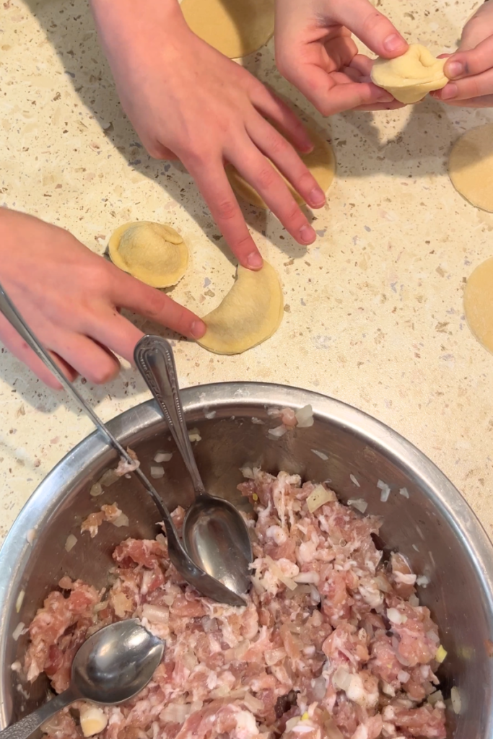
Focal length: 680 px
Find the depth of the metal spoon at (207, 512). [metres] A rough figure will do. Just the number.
0.42
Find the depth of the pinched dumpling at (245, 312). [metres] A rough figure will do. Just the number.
0.43
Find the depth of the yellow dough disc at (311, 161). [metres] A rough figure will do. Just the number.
0.47
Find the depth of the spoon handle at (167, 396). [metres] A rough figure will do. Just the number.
0.38
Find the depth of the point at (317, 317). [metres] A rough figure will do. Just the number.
0.44
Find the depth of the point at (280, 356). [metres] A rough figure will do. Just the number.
0.43
